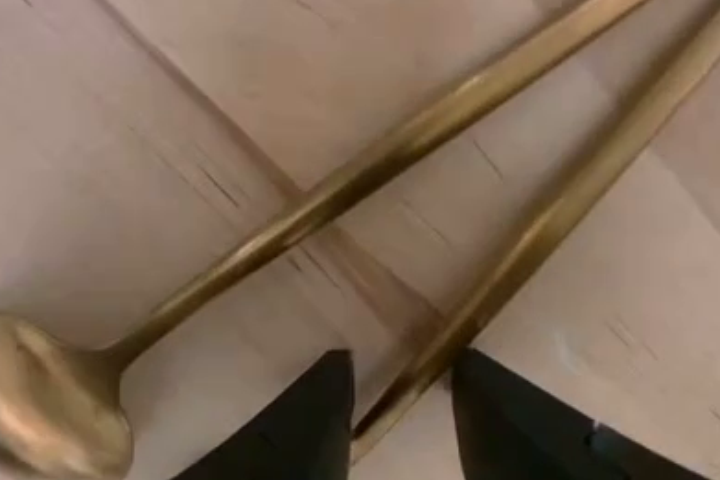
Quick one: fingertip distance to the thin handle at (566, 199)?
roughly 1.6 inches

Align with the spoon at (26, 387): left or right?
left

